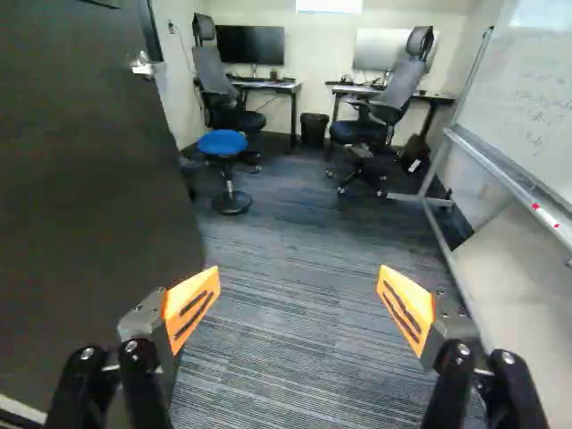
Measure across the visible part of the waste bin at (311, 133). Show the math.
Physical size ≈ 40.2 cm
Opposite edges: (310, 145), (315, 114)
Apparent size = sqrt((315 - 310)^2 + (145 - 114)^2) = 31 px
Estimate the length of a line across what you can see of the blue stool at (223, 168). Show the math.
Physical size ≈ 60.8 cm
Opposite edges: (220, 129), (227, 214)
Apparent size = sqrt((227 - 220)^2 + (214 - 129)^2) = 85 px
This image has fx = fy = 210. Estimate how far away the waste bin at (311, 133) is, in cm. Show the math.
Distance from the camera = focal length * physical size / apparent size = 210 * 40.2 / 31 = 272.3 cm
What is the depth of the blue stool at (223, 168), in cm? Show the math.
Distance from the camera = focal length * physical size / apparent size = 210 * 60.8 / 85 = 150.2 cm
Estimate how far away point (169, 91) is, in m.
2.205
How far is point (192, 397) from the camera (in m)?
0.807
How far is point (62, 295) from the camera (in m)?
0.399
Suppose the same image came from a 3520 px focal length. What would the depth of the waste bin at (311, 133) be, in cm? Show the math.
Distance from the camera = focal length * physical size / apparent size = 3520 * 40.2 / 31 = 4564.6 cm
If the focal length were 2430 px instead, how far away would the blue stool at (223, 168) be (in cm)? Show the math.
Distance from the camera = focal length * physical size / apparent size = 2430 * 60.8 / 85 = 1738.2 cm
